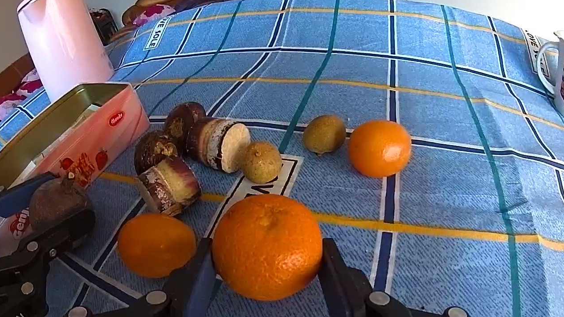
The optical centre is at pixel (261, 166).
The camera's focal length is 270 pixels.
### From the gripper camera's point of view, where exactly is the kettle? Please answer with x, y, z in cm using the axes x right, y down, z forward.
(-32.4, -20.5, 30.9)

